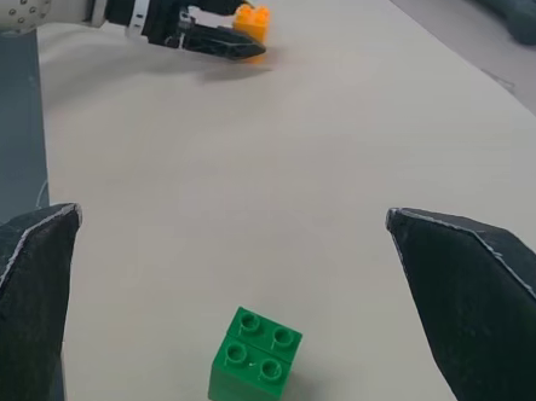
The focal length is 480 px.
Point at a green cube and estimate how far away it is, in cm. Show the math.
Location: (254, 358)
Endpoints: (217, 351), (286, 381)
Span in pixels = sqrt((286 - 217)**2 + (381 - 351)**2) = 75 px
True span ~ 3.1 cm
Distance from the camera = focal length * true span / span in pixels = 480 * 3.1 / 75 = 19.8 cm
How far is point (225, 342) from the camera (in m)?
0.209
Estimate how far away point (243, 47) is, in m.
0.412
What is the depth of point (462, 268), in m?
0.077
